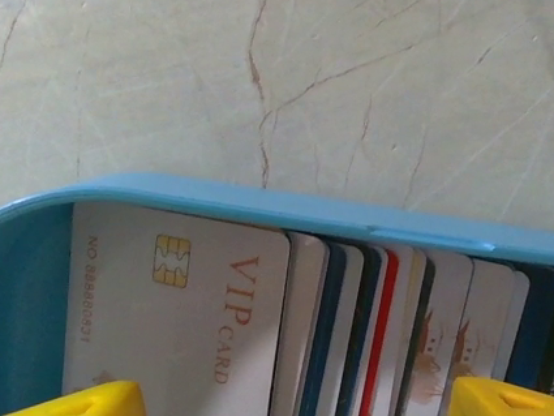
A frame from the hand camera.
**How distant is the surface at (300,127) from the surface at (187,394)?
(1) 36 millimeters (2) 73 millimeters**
2

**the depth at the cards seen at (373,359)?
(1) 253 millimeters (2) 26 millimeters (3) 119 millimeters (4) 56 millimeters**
3

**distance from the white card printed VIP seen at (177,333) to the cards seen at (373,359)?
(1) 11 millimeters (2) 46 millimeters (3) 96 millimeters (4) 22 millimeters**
2

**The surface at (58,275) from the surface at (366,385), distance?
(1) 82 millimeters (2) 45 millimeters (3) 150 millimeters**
1

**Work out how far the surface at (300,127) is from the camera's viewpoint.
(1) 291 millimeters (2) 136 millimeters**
2

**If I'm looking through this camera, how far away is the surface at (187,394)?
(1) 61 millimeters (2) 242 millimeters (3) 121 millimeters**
3

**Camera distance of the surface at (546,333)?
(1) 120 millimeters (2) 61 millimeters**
1

